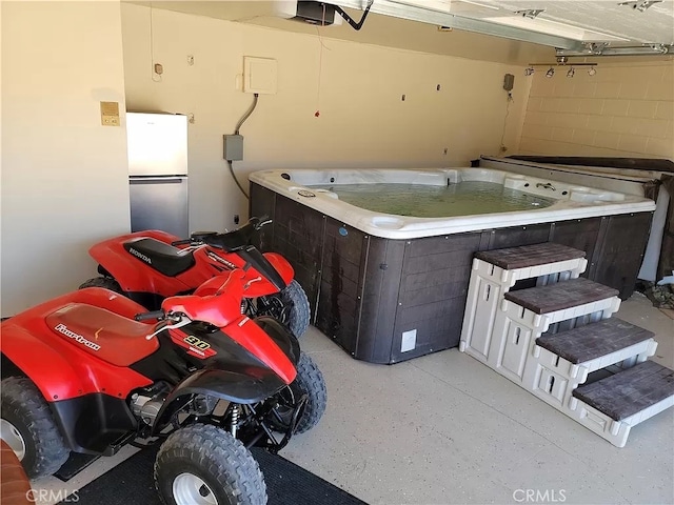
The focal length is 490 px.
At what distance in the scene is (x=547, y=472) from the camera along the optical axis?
2117 millimetres

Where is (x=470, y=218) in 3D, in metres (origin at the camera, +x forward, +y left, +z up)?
(2.88, -0.78, 0.20)

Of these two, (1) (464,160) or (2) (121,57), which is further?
(1) (464,160)

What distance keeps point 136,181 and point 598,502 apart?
10.2 ft

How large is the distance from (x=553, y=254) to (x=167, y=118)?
2.65 meters

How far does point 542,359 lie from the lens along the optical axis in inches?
103

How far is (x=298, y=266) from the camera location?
332 cm

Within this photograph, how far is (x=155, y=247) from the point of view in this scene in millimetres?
2568

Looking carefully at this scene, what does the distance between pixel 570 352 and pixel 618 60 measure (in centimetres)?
361

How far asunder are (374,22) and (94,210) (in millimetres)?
2349

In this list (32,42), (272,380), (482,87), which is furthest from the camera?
(482,87)

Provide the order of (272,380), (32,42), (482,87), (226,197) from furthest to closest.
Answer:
(482,87) > (226,197) > (32,42) > (272,380)

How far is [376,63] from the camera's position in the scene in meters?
4.79

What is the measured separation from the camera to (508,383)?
278 cm

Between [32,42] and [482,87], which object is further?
[482,87]

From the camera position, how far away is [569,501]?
197 centimetres

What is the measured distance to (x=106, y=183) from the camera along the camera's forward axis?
3006 mm

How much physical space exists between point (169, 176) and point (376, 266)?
167 cm

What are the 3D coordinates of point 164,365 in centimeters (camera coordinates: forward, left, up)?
(171, 60, -39)

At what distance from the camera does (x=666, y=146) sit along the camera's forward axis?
4.56 m

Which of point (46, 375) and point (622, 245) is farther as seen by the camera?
point (622, 245)

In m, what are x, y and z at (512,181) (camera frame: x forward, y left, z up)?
(4.79, -1.71, 0.69)

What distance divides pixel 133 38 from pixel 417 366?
10.1 feet
